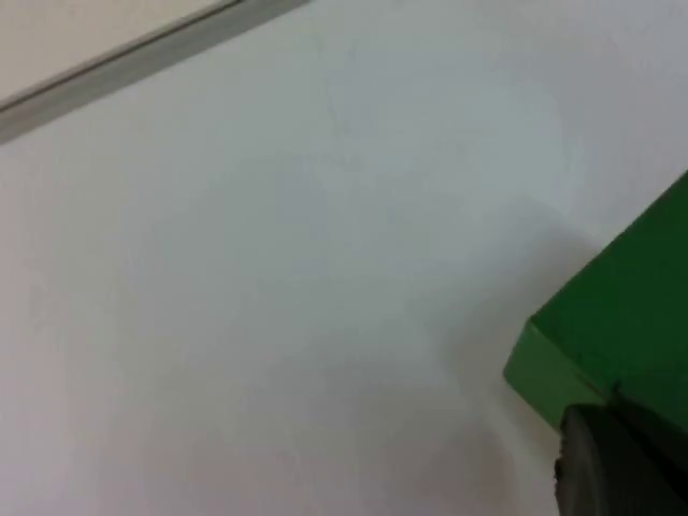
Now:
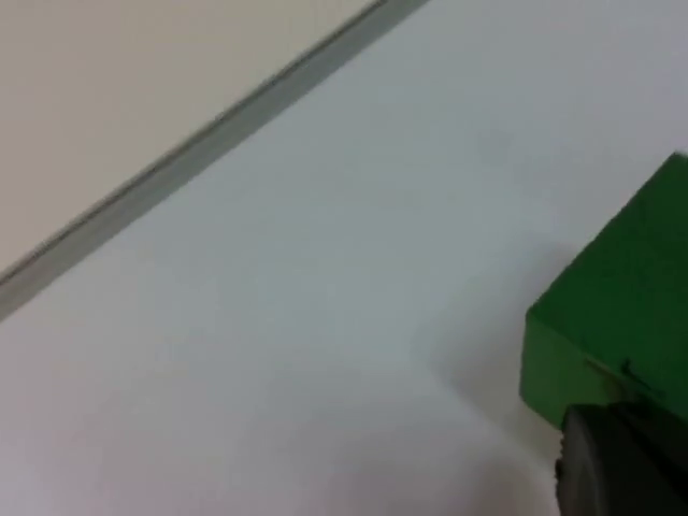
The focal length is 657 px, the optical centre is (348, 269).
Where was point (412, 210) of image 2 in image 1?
[575, 55]
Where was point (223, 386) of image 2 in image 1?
[364, 177]
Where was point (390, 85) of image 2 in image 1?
out of view
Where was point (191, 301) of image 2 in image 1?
[343, 94]
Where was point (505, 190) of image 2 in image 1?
[672, 57]
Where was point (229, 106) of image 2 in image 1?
out of view
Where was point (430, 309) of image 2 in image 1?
[575, 150]
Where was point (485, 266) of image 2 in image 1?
[637, 122]
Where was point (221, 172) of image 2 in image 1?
out of view
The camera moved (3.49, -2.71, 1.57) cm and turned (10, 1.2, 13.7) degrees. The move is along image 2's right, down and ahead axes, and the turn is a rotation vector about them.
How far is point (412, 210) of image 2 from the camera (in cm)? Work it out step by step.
In image 1: (575, 55)
Lens distortion: small
Corrected for the turn = (575, 55) rotated by (-10, -1.2, -13.7) degrees = (509, 133)
Shift in x = 509 − 412 = 97 px
Pixels from centre = 509 − 348 = 161 px
Depth = (focal length × move right − pixels from centre × move ahead) ÷ shift = (657 × 3.49 − 161 × 1.57) ÷ 97 = (2292.93 − 252.77) ÷ 97 = 2040.16 ÷ 97 = 21.0 cm
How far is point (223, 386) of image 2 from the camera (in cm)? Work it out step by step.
In image 1: (364, 177)
Lens distortion: small
Corrected for the turn = (364, 177) rotated by (-10, -1.2, -13.7) degrees = (342, 292)
Shift in x = 342 − 223 = 119 px
Pixels from centre = 342 − 348 = -6 px
Depth = (focal length × move right − pixels from centre × move ahead) ÷ shift = (657 × 3.49 − (-6) × 1.57) ÷ 119 = (2292.93 − (-9.42)) ÷ 119 = 2302.35 ÷ 119 = 19.3 cm
